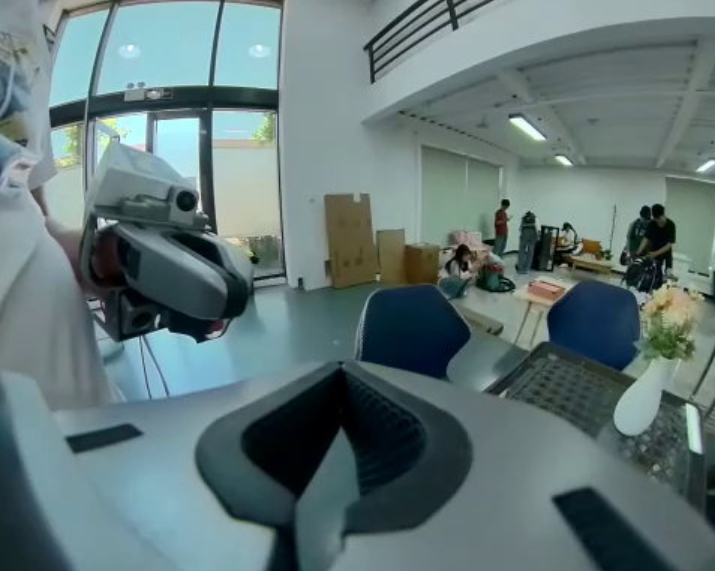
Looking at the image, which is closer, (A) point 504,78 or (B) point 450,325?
(B) point 450,325

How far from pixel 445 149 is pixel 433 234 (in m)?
1.736

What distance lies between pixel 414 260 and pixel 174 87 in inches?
171.25

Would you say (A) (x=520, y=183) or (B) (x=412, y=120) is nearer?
(B) (x=412, y=120)

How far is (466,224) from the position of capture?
484.0cm

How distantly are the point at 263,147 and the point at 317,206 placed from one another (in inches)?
43.95

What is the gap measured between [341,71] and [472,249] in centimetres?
347.7

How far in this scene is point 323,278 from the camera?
10.655 feet

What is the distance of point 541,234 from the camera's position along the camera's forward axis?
414.8cm

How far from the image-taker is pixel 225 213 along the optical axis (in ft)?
8.546

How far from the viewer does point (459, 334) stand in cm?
82.7

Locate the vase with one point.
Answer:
(643,397)

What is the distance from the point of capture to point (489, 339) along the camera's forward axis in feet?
6.059

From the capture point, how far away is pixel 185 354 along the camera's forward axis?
1.624 metres

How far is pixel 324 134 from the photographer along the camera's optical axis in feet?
8.665

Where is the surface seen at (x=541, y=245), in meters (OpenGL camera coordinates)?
(4.101, 0.776, -4.201)

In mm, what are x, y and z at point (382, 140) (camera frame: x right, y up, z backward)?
(423, 2260, -3085)

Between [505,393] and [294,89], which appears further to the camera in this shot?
[294,89]
